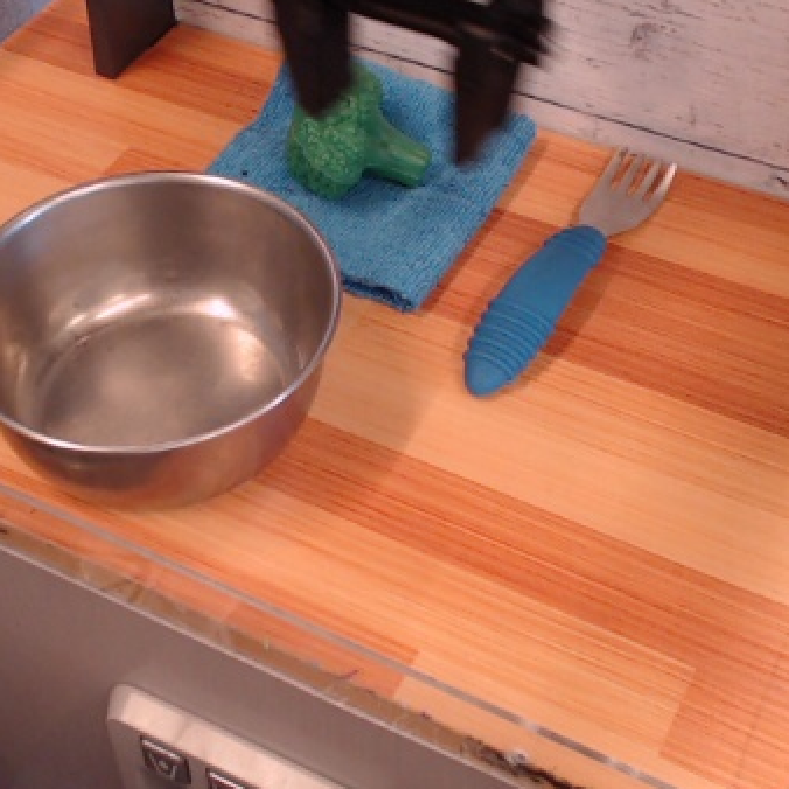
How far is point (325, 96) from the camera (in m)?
0.470
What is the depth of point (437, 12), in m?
0.425
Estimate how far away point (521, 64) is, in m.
0.438
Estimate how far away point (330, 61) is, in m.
0.465
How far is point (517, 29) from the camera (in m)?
0.413
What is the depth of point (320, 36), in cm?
45.4
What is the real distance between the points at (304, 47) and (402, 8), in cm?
3.7
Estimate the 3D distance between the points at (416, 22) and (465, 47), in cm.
2.4
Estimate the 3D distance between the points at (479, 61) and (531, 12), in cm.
2.0
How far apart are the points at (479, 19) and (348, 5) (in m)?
0.051
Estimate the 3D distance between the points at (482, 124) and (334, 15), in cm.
6.7
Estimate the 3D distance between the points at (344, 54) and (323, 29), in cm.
1.7
